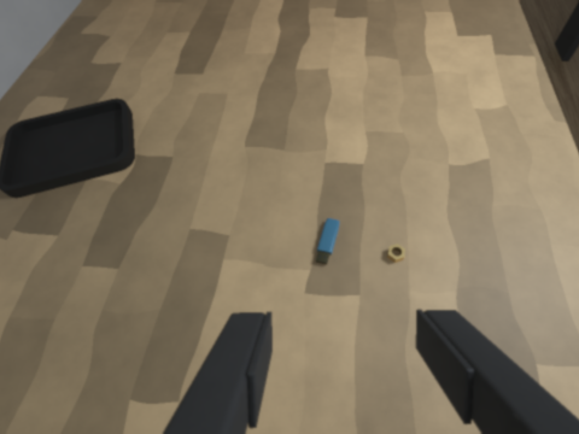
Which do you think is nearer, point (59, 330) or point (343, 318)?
point (343, 318)

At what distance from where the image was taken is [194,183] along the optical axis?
431 mm

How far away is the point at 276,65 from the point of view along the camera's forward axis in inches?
21.17

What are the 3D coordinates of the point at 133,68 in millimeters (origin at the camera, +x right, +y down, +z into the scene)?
(-244, -236, 567)

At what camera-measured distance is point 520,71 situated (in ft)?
1.572

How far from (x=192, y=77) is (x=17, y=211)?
29.0 cm

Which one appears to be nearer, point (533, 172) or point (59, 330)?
point (59, 330)

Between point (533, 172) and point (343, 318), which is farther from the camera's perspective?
point (533, 172)

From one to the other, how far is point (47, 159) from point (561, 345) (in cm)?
61.2

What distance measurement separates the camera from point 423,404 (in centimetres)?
28.2

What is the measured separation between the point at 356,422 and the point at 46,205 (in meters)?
0.420

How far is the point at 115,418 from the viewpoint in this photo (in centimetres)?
30.5

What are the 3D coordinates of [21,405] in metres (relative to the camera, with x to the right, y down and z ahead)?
(-0.233, 0.165, 0.320)

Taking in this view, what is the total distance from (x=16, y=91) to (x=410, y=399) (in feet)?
2.242

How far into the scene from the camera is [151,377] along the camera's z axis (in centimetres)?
31.9

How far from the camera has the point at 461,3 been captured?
583mm

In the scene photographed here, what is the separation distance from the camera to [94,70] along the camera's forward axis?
573 mm
